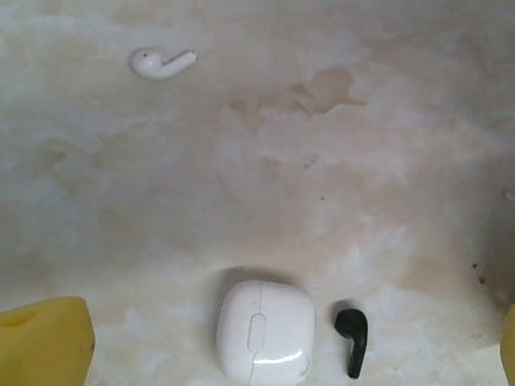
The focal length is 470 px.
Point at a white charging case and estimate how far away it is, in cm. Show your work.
Pixel: (267, 332)
Edges: (217, 331), (313, 337)
Size in the image = sqrt((313 - 217)^2 + (337 - 331)^2) = 96 px
True size: about 4.3 cm
Distance = focal length * true size / size in the image = 470 * 4.3 / 96 = 21.1 cm
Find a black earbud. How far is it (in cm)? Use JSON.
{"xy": [357, 326], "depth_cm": 23.3}
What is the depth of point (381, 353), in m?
0.24
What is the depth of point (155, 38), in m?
0.26
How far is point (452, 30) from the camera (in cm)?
30.8
